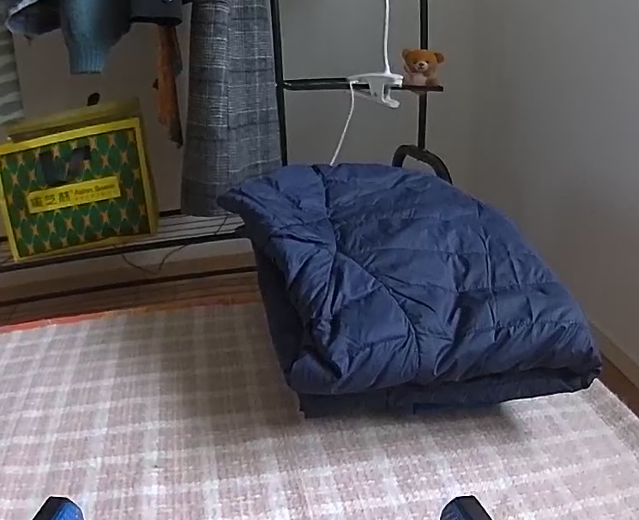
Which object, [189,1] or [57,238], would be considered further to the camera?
[57,238]

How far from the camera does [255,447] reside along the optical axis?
0.400m

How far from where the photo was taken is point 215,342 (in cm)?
55.1

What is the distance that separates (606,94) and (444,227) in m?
0.878

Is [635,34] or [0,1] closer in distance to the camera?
[0,1]

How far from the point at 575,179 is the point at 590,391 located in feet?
2.933

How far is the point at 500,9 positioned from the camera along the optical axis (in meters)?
1.405

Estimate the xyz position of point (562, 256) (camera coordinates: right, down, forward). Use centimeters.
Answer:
(65.0, -3.1, 131.2)

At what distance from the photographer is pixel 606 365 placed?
1098 millimetres

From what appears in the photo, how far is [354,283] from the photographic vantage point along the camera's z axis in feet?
1.370

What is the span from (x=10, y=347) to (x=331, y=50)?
1.223 m

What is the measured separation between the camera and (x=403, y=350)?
37.6cm

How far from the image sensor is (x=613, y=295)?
1.116 metres

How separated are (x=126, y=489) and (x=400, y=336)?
23.5 cm

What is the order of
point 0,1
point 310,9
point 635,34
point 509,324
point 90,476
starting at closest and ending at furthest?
point 90,476 → point 509,324 → point 0,1 → point 635,34 → point 310,9

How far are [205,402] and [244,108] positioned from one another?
62.4 centimetres

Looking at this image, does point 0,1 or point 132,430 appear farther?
point 0,1

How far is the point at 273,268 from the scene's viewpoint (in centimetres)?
46.3

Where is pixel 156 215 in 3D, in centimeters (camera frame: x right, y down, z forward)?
(-34.4, -10.1, 108.9)

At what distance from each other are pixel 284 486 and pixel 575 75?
122.9 cm

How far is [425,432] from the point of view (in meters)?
0.426

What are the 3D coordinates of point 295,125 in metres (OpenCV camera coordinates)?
(-0.063, -0.393, 1.504)

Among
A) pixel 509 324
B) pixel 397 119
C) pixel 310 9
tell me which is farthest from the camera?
pixel 397 119
